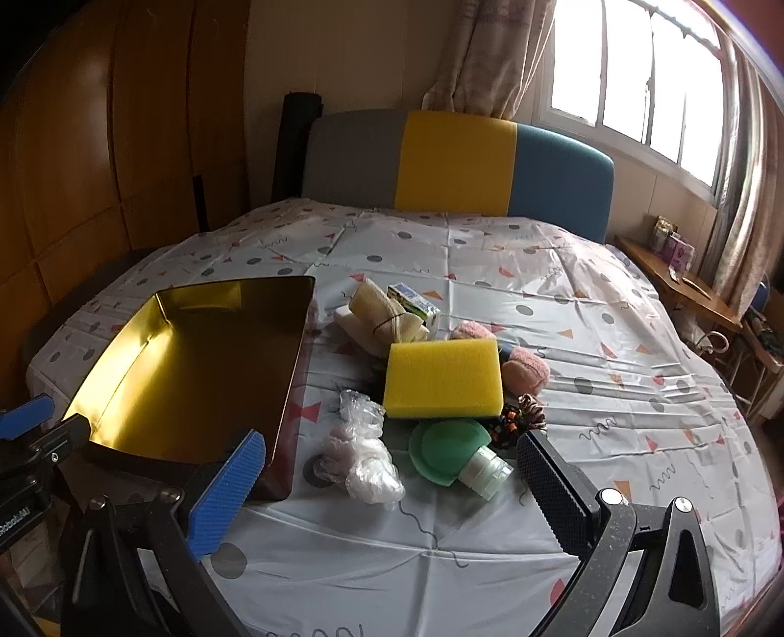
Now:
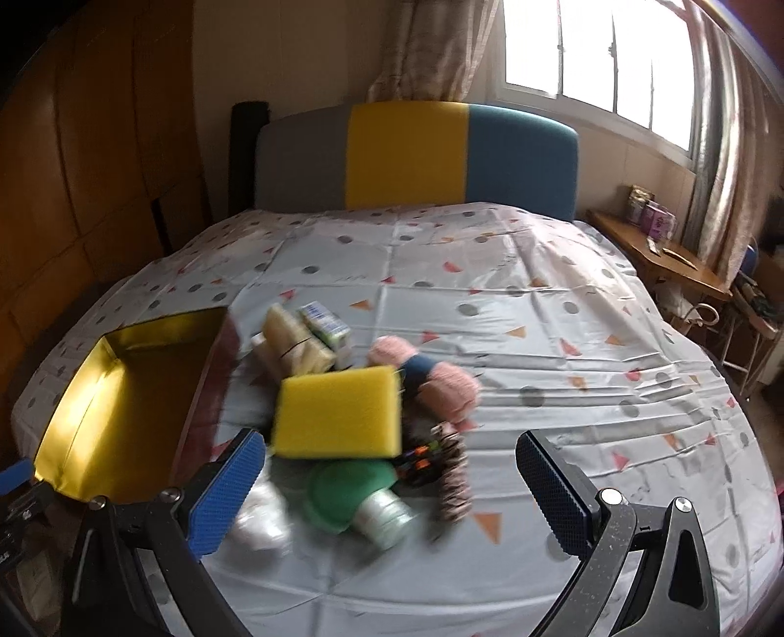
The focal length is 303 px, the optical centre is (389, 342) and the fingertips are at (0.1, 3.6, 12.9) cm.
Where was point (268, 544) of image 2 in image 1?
[387, 496]
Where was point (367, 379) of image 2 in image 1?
[473, 347]
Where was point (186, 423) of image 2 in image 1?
[292, 378]
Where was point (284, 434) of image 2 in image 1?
[394, 394]
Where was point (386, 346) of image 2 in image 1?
[471, 328]
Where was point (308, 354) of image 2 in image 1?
[410, 325]
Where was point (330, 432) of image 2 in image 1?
[445, 391]
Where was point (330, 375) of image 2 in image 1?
[437, 342]
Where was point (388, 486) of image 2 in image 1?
[486, 445]
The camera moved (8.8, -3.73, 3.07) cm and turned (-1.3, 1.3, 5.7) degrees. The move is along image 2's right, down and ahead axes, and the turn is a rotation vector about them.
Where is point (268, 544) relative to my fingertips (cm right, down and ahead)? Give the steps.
In image 1: (387, 496)
Lens distortion: too large to triangulate
Depth by eye ≈ 16.2 cm
Right of the camera ≈ -8.4 cm
Down from the camera ≈ 14.0 cm
Offset = (right, down, depth) - fingertips = (-8.4, 14.0, 16.2) - (0.1, 3.6, 12.9) = (-8.5, 10.4, 3.3) cm
Would closing now pinch that exact spot? no
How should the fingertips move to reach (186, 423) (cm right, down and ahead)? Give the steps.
In image 1: (292, 378)
Lens distortion: too large to triangulate
Depth by eye ≈ 20.8 cm
Right of the camera ≈ -17.2 cm
Down from the camera ≈ 6.9 cm
Offset = (right, down, depth) - fingertips = (-17.2, 6.9, 20.8) - (0.1, 3.6, 12.9) = (-17.3, 3.3, 7.9) cm
Would closing now pinch that exact spot? no
